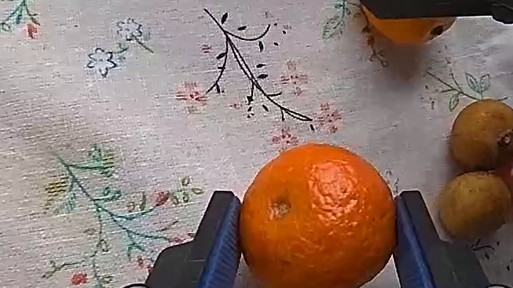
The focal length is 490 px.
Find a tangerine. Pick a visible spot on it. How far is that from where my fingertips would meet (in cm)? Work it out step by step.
Where the fingertips would meet: pixel (315, 209), depth ≈ 13.1 cm
Tangerine: pixel (319, 209), depth ≈ 10.6 cm
Forward = object depth − fingertip depth = 10.6 − 13.1 = -2.5 cm
Right of the fingertips ≈ 0.1 cm
Down from the fingertips ≈ -0.7 cm
Straight-line distance = √(forward² + right² + down²) = √((-2.5)² + 0.1² + (-0.7)²) = 2.6 cm
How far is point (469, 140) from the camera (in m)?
0.17
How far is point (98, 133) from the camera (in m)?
0.13
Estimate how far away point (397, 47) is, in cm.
18.7
